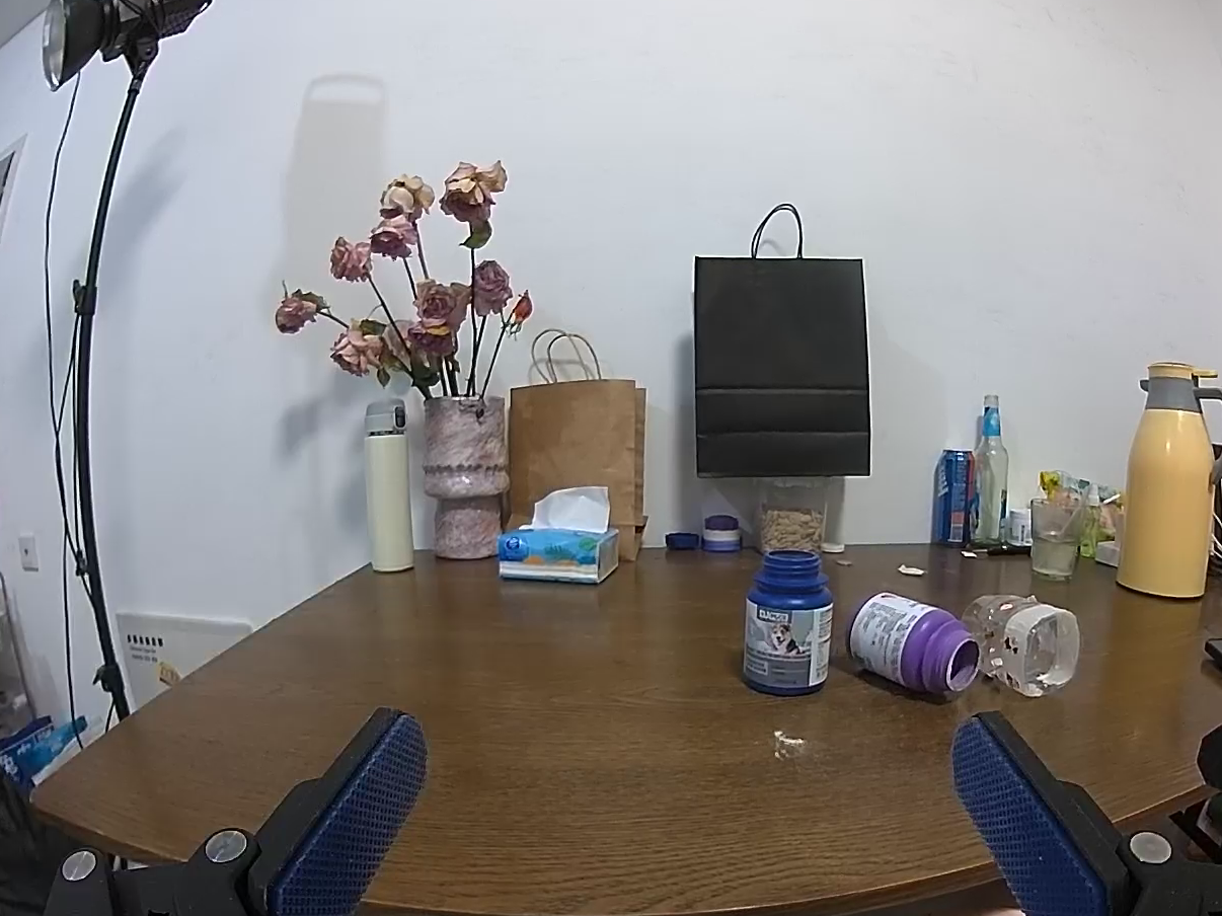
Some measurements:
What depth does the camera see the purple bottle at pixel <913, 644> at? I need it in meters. Roughly 0.41 m.
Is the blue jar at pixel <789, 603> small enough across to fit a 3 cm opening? No
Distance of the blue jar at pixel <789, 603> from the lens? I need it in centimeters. Its depth is about 42 cm.
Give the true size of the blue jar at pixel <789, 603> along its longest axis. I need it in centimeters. Around 10 cm long.
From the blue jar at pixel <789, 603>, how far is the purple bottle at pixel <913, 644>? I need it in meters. They're about 0.09 m apart.
